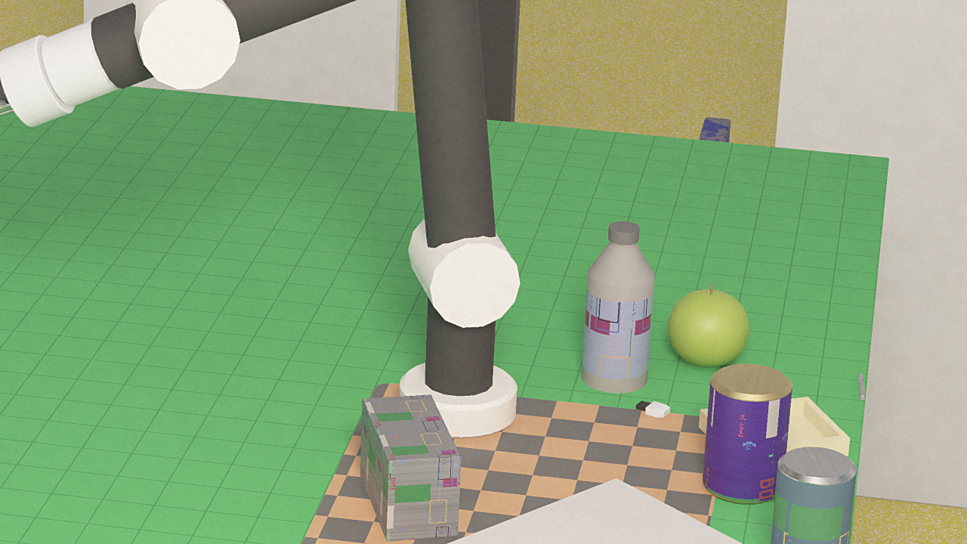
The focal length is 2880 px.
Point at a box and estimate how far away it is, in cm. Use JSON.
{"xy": [409, 468], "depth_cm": 248.9}
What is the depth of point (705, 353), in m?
2.844
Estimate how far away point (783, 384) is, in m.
2.584
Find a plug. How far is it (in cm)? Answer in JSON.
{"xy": [653, 409], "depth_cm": 276.6}
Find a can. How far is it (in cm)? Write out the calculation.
Pixel: (746, 432)
Endpoints: (741, 504), (752, 364)
Span in the image = sqrt((752 - 741)**2 + (504 - 364)**2) = 140 px
Real span ~ 12.7 cm
Depth = focal length * real span / span in the image = 2880 * 12.7 / 140 = 261.3 cm
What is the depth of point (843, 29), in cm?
413.6
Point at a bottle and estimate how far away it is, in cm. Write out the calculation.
Pixel: (618, 314)
Endpoints: (613, 392), (624, 221)
Span in the image = sqrt((624 - 613)**2 + (392 - 221)**2) = 171 px
Real span ~ 17.0 cm
Depth = focal length * real span / span in the image = 2880 * 17.0 / 171 = 286.3 cm
